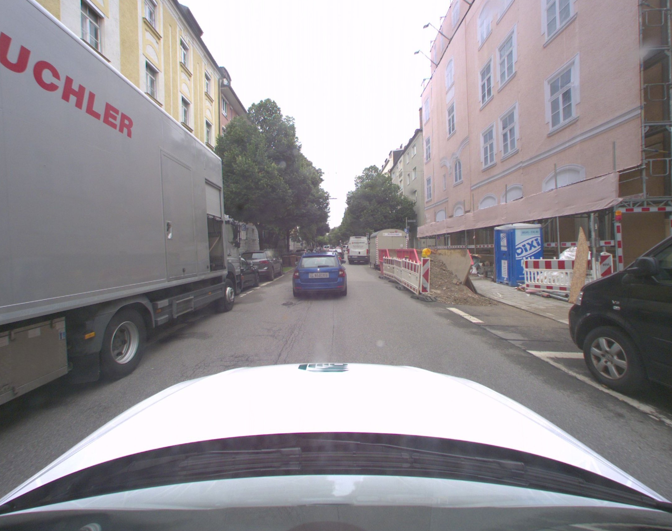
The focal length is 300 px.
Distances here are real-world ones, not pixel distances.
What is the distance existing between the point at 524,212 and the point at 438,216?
12515mm

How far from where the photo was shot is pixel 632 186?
1033 cm

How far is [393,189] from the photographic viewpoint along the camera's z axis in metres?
35.3

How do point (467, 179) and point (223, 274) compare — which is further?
point (467, 179)

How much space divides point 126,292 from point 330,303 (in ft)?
17.9

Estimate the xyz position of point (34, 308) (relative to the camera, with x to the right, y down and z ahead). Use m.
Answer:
(-2.61, 0.37, 2.49)

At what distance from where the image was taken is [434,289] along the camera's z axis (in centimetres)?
966

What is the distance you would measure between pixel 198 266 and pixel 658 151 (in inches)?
483

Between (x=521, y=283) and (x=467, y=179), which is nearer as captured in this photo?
(x=521, y=283)

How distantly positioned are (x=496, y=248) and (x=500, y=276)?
112cm

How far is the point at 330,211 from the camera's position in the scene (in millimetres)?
33639

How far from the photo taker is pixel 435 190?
2535 cm

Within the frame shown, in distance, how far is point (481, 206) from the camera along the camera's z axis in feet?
57.5

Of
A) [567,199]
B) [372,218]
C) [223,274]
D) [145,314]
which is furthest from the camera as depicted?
[372,218]

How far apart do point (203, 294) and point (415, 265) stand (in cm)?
650

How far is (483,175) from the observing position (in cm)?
1718

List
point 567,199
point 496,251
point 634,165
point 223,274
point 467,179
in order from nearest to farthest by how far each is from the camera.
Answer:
1. point 223,274
2. point 634,165
3. point 567,199
4. point 496,251
5. point 467,179

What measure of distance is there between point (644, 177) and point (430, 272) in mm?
7030

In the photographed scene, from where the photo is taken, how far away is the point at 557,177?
11.6 m

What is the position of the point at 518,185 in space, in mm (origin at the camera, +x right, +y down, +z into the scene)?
(8199, -3580, 13946)

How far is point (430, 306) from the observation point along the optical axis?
28.6ft

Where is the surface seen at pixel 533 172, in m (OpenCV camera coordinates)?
(8.22, -3.84, 12.92)

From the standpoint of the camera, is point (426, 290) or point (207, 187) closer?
point (207, 187)
